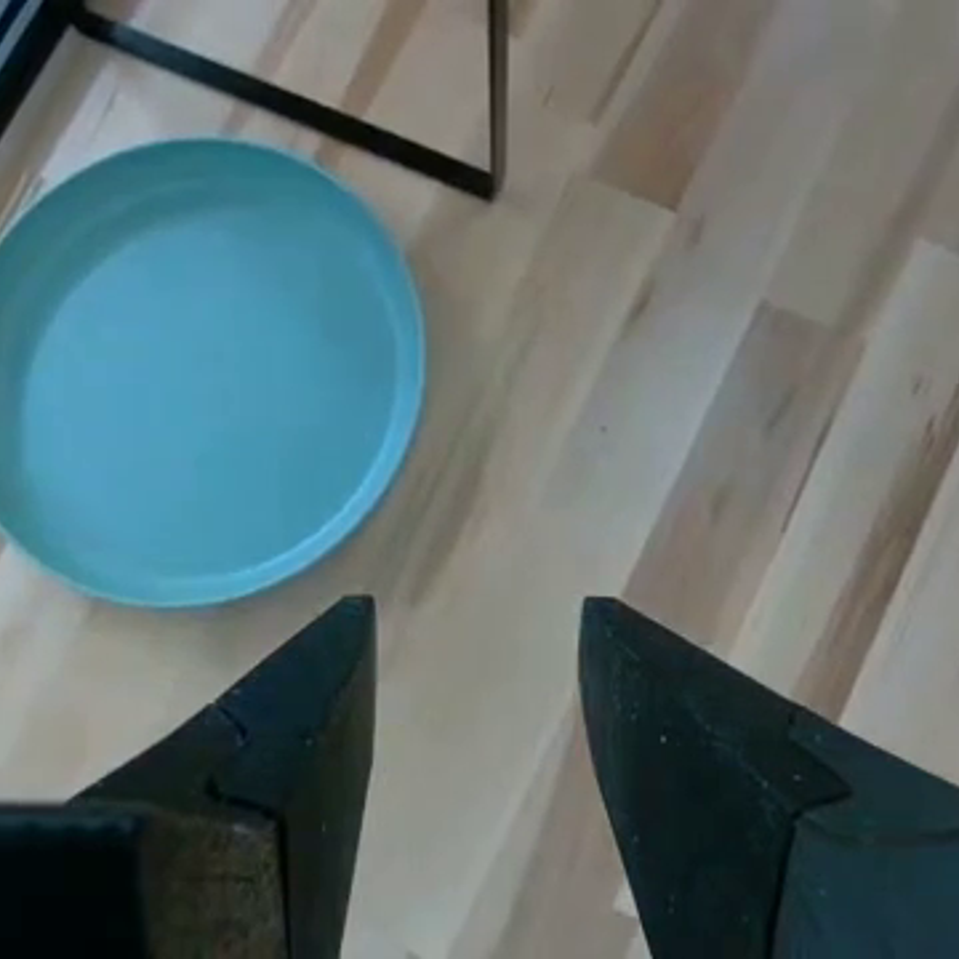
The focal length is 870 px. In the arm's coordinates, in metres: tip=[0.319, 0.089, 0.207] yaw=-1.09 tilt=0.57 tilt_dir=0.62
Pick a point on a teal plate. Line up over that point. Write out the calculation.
Teal plate: at (187, 374)
Going straight down, the gripper lands at: (494, 663)
Gap right in the picture: about -0.120 m
Gap up in the picture: about 0.114 m
Picture right, in the arm's axes = (cos(yaw), sin(yaw)) = (cos(-1.09), sin(-1.09)) = (0.462, -0.887)
Picture up, in the arm's axes = (-sin(yaw), cos(yaw)) = (0.887, 0.462)
Move = gap right * picture right + gap up * picture up = -0.120 * (0.462, -0.887) + 0.114 * (0.887, 0.462) = (0.046, 0.159) m
Goal = tip + move = (0.319, 0.089) + (0.046, 0.159) = (0.365, 0.248) m
Distance to move = sqrt(0.046^2 + 0.159^2) = 0.166 m
Lined up already (within 0.02 m)? 0.166 >= 0.02, so no
